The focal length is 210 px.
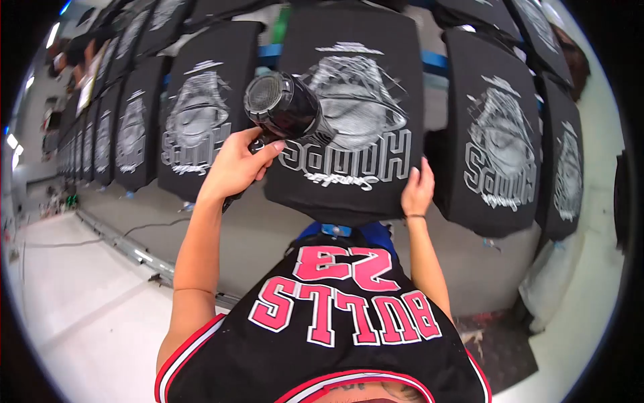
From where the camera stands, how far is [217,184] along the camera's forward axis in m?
0.258

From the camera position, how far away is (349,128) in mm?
493

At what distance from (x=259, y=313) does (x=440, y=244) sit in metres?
1.401

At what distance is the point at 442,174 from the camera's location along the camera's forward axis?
0.507m

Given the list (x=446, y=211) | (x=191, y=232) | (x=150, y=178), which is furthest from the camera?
(x=150, y=178)

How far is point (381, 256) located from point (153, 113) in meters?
0.979

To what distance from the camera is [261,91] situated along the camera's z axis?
0.712 feet

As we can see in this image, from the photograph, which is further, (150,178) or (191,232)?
(150,178)

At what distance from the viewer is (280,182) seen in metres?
0.552

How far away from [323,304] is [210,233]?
199 millimetres

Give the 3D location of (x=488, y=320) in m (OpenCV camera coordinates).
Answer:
(1.662, 1.140, 1.207)

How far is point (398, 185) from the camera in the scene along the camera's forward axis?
49.4cm

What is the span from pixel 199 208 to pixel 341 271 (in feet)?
0.795

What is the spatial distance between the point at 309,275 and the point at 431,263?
27.3 cm

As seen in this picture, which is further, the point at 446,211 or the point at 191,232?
the point at 446,211

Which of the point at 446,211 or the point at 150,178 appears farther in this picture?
the point at 150,178

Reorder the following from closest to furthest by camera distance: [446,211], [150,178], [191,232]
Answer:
[191,232]
[446,211]
[150,178]

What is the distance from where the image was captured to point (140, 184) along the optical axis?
70.3 cm

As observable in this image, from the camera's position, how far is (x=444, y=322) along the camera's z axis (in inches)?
8.78

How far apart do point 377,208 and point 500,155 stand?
0.429m

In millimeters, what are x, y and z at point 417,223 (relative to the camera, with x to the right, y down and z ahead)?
(236, 49, 437)

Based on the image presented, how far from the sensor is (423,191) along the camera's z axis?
0.442 meters

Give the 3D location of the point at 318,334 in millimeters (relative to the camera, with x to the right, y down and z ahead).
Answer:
(2, 141, 188)
